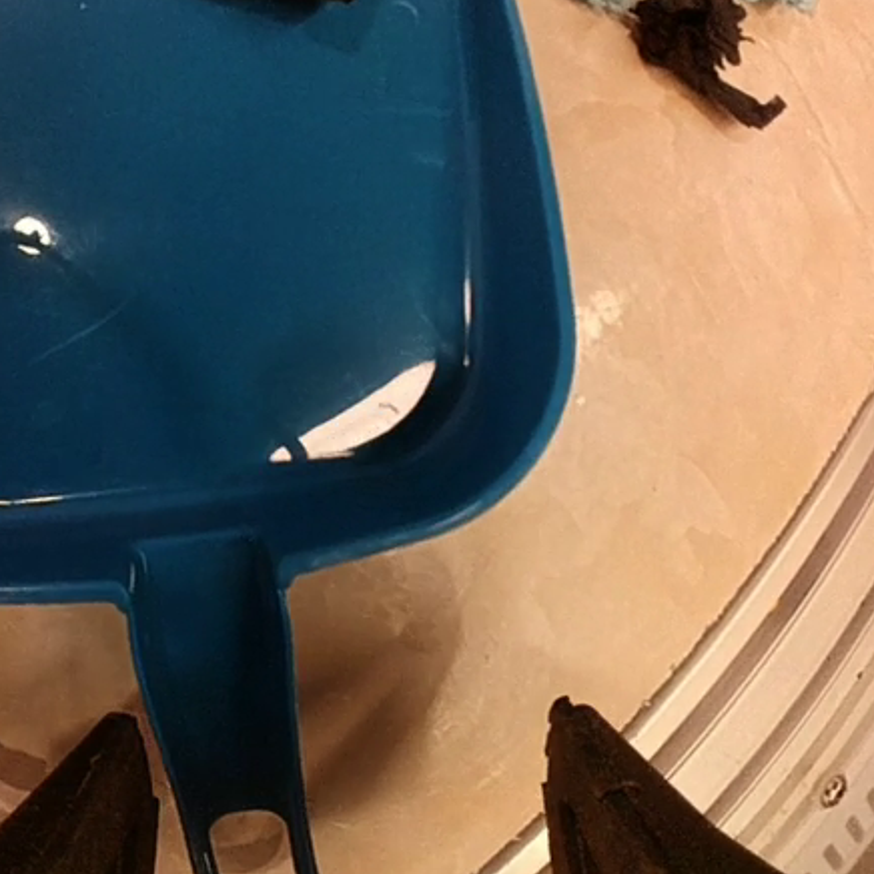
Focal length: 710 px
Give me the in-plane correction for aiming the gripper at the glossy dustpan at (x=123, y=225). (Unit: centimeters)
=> left: 3.5, up: 6.5
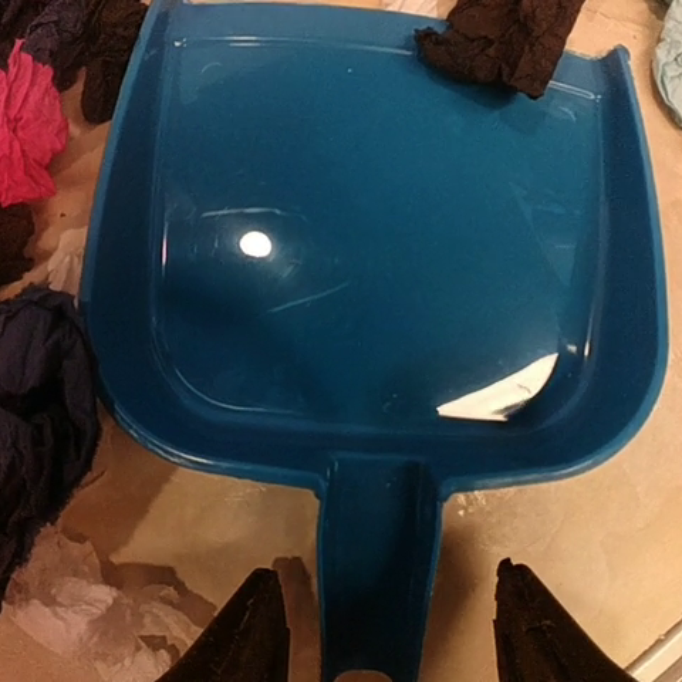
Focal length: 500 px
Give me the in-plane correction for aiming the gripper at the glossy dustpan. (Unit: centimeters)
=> left: 1.0, up: 6.0
